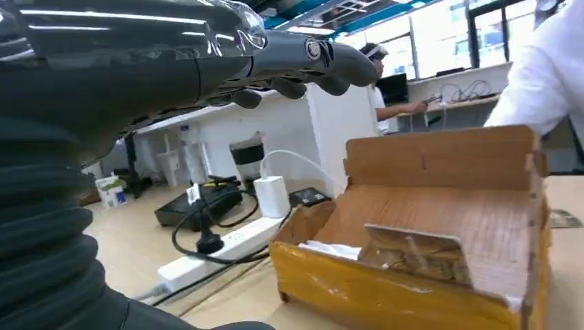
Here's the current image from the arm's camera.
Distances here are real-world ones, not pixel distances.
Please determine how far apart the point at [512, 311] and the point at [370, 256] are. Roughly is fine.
Around 10 cm.
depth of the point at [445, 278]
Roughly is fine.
It's roughly 17 cm from the lens.
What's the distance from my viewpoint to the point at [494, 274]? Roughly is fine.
Approximately 20 cm.
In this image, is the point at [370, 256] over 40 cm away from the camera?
no
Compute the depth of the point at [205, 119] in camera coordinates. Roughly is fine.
106 cm from the camera.
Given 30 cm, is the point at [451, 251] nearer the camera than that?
yes
